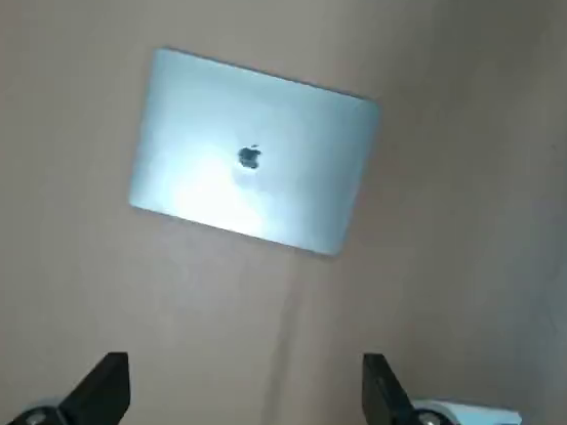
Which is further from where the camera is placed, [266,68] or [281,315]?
[281,315]

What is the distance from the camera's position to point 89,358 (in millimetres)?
584

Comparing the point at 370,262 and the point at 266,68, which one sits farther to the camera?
the point at 370,262

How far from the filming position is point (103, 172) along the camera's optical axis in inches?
21.55

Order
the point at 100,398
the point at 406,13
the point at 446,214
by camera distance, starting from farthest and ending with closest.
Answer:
the point at 446,214, the point at 406,13, the point at 100,398

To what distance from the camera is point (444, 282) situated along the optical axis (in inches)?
22.31

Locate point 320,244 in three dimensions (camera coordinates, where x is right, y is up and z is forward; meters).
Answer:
(0.051, -0.045, 0.557)

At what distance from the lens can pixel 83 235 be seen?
559 millimetres

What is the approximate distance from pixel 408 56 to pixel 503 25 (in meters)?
0.123

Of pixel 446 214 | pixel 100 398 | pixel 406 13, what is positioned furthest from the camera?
pixel 446 214

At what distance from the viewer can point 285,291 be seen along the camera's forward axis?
1.862 ft

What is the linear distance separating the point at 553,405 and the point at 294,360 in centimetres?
39.6

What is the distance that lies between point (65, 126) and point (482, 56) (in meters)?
0.559

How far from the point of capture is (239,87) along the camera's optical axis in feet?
1.720

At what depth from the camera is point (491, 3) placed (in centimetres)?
51.3

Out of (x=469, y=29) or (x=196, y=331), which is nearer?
(x=469, y=29)

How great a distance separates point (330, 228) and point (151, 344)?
1.041ft

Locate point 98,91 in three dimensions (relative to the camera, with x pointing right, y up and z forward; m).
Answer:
(-0.248, 0.163, 0.531)

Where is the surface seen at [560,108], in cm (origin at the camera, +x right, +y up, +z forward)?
(36.0, 13.6, 53.3)

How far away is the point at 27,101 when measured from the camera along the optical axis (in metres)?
0.533

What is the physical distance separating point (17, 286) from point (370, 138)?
55.0cm

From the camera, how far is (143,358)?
1.913 feet

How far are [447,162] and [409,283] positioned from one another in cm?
17.4
